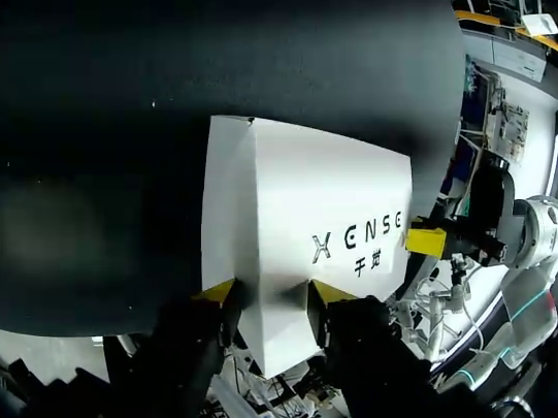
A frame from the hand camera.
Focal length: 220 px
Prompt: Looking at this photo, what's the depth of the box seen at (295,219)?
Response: 101 millimetres

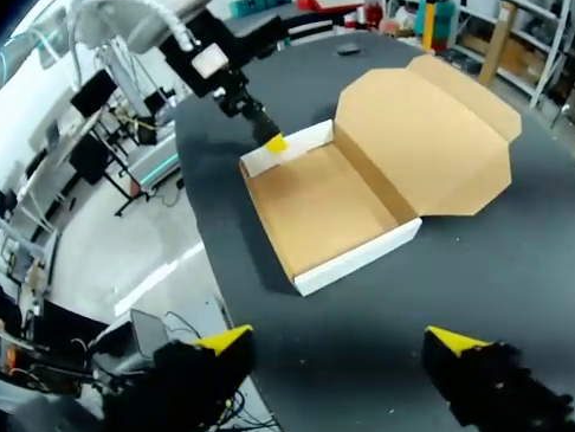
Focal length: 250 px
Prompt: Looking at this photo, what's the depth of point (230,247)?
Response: 317 millimetres

